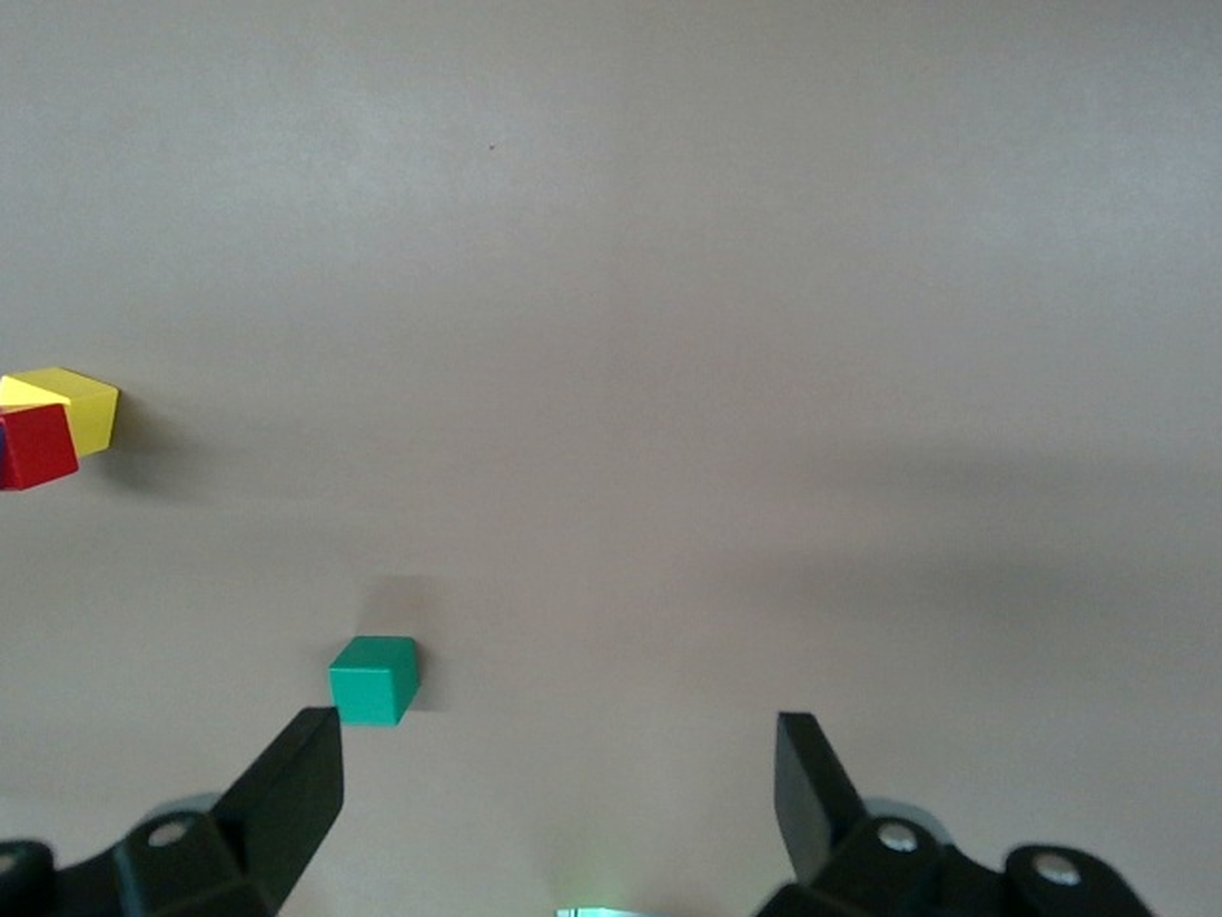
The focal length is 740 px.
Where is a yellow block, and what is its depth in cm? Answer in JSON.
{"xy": [90, 402], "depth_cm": 52.4}
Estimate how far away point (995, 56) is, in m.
0.457
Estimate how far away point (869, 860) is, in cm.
10.1
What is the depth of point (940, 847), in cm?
10.2
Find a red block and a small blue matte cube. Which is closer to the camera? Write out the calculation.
Red block: pixel (41, 453), depth ≈ 48.5 cm
Small blue matte cube: pixel (375, 673), depth ≈ 54.5 cm
Compare the depths: 48.5 < 54.5
Answer: red block
